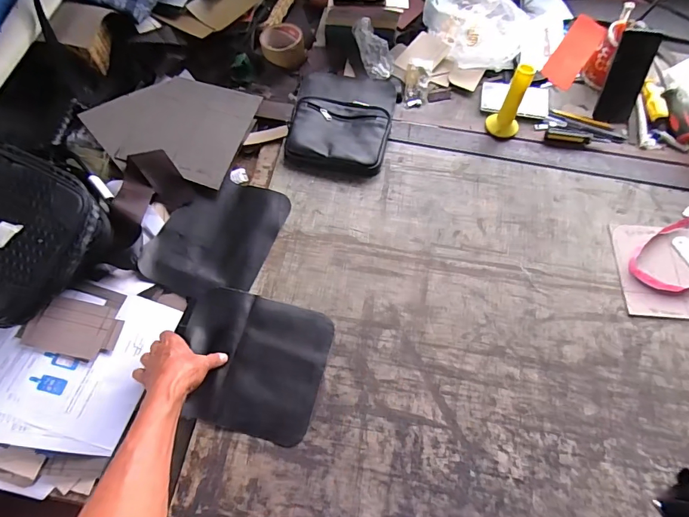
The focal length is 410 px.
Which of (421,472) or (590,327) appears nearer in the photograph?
(421,472)

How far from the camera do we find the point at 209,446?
56.7cm

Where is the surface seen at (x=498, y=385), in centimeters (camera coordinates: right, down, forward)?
(22.8, 18.9, 60.9)

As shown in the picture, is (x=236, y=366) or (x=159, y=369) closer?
(x=159, y=369)

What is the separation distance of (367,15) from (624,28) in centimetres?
48.0

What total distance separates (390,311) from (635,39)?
677 mm

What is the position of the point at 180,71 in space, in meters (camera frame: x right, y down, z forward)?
(-0.361, -0.410, 0.901)

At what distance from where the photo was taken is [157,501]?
38.6cm

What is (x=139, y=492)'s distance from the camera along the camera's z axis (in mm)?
378

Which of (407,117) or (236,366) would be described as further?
(407,117)

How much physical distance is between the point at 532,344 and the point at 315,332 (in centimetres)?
33.6

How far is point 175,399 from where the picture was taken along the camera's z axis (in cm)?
47.1

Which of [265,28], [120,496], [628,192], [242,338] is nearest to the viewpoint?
[120,496]

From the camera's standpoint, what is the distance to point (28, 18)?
81.5 centimetres

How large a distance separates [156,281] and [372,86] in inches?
22.16

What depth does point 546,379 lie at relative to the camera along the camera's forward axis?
61.5cm

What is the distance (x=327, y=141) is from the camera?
75.5 cm

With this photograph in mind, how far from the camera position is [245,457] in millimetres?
561

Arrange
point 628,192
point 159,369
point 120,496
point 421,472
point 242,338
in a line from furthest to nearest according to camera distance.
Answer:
point 628,192 → point 242,338 → point 421,472 → point 159,369 → point 120,496

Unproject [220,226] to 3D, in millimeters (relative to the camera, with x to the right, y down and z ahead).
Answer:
(-222, -57, 733)

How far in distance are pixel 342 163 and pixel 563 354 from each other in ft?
1.584

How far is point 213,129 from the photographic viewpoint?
31.53 inches

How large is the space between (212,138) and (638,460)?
86.6 centimetres
